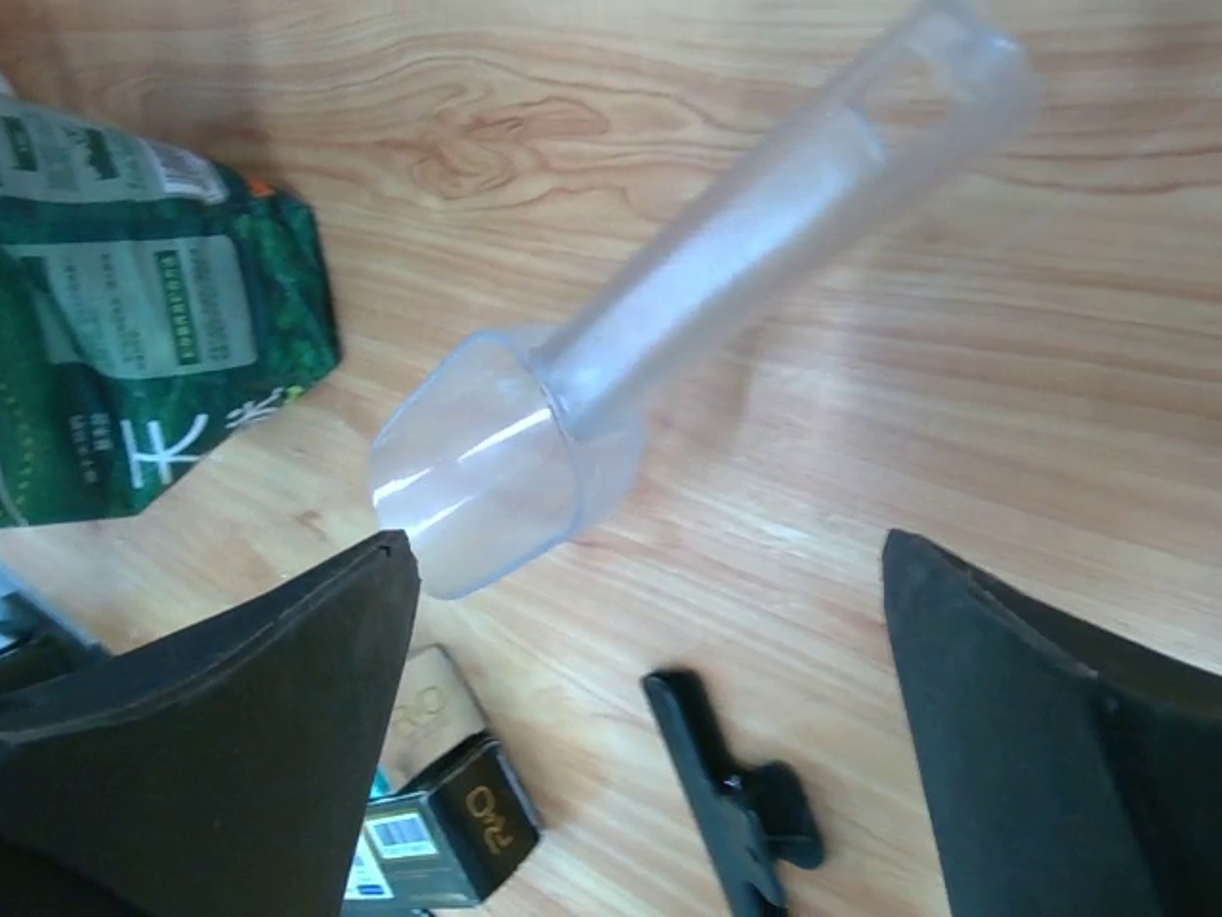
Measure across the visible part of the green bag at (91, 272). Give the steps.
Actual size ≈ 13.6 cm
Edge pixels: (91, 123), (91, 516)
Size in the image = 516 - 123 = 393 px
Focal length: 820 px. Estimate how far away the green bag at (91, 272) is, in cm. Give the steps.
Distance from the camera = focal length · actual size / size in the image = 820 · 13.6 / 393 = 28.4 cm
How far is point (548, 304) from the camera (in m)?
0.249
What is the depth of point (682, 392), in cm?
23.0
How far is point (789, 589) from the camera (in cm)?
22.9
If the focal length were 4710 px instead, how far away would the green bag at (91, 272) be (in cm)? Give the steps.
Distance from the camera = focal length · actual size / size in the image = 4710 · 13.6 / 393 = 163.0 cm
